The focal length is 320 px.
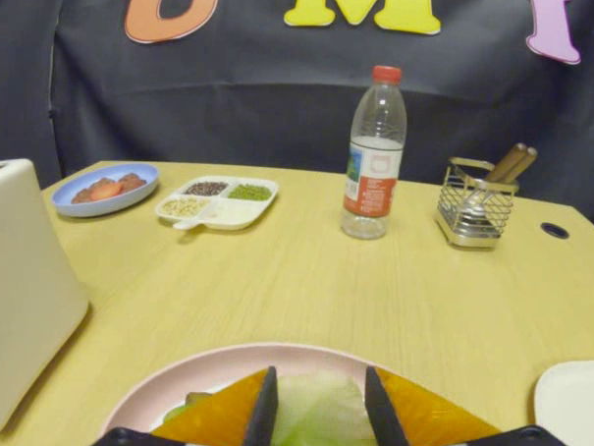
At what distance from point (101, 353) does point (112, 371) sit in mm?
26

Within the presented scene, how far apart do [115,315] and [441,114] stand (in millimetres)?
744

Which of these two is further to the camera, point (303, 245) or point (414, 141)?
point (414, 141)

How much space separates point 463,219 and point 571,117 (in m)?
0.595

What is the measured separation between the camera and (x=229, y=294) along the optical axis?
0.294m

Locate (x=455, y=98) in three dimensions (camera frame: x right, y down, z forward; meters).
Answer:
(0.355, -0.336, 0.612)

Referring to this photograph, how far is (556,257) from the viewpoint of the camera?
1.135ft

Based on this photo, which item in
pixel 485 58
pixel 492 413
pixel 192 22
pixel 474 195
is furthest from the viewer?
pixel 192 22

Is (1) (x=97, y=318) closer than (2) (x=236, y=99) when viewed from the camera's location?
Yes

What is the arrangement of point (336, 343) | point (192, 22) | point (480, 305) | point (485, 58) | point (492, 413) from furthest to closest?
point (192, 22), point (485, 58), point (480, 305), point (336, 343), point (492, 413)

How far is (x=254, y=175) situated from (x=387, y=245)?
0.333m

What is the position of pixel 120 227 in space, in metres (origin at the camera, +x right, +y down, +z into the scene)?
(-0.259, 0.005, 0.410)

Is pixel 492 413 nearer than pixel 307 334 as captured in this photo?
Yes

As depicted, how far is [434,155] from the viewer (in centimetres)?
68.8

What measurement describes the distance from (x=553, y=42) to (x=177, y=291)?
0.968m

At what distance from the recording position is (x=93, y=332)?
226 millimetres

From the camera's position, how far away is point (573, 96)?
1.654ft

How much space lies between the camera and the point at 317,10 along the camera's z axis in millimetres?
576

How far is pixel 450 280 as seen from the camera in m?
0.313

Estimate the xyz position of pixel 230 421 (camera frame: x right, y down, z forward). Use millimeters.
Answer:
(-27, 82, 91)

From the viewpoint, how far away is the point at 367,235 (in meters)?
0.397

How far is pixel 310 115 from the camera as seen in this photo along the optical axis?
0.689m

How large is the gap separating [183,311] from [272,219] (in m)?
0.215
